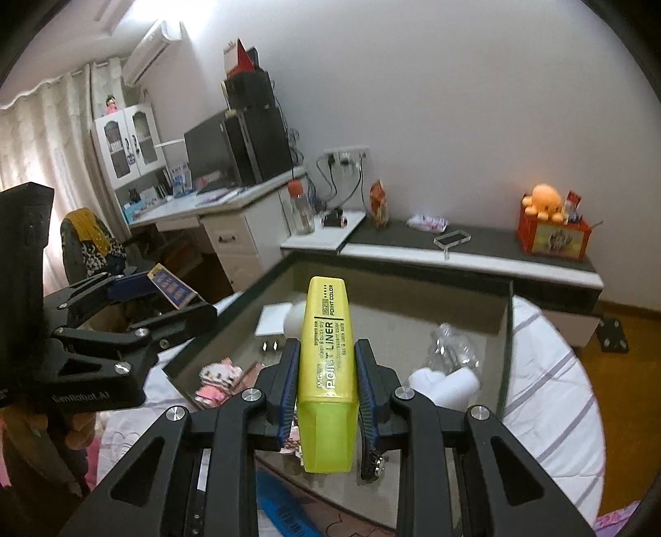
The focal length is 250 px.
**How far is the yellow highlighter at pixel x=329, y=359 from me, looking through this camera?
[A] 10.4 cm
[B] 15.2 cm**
[A]

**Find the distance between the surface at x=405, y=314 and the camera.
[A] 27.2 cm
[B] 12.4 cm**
[A]

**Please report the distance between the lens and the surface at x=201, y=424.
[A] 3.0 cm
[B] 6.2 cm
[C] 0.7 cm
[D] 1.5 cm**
[B]

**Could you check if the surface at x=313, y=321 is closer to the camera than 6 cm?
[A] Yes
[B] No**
[B]

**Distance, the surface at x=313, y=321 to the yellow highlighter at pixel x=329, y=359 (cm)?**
2.3 cm

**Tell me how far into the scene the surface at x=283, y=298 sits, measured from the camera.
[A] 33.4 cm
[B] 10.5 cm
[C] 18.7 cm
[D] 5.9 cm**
[A]

